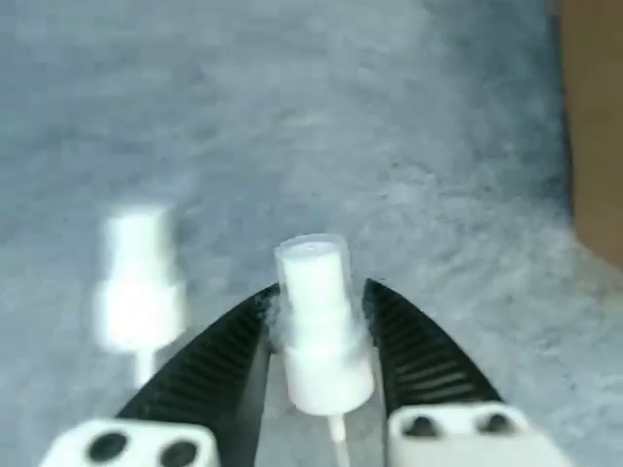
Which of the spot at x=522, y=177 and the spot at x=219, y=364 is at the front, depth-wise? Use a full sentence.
Of the spot at x=522, y=177 and the spot at x=219, y=364, nearest the camera position is the spot at x=219, y=364.
